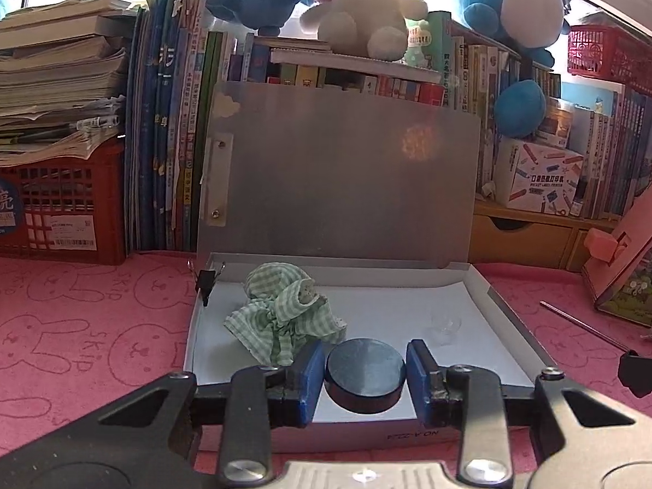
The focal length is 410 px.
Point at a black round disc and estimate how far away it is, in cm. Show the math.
Location: (365, 375)
Edge pixels: (326, 366), (402, 385)
Size in pixels = sqrt((402 - 326)^2 + (385 - 366)^2) = 78 px
Real size ≈ 2.6 cm
Depth = focal length * real size / size in pixels = 410 * 2.6 / 78 = 13.7 cm
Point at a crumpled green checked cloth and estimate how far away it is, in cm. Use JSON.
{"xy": [285, 318], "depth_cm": 30.5}
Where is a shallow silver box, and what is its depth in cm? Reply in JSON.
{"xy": [517, 342], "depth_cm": 37.5}
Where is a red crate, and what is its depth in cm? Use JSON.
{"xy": [28, 206], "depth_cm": 35.3}
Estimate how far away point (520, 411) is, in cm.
9.3
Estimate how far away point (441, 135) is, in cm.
46.4
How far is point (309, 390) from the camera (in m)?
0.106
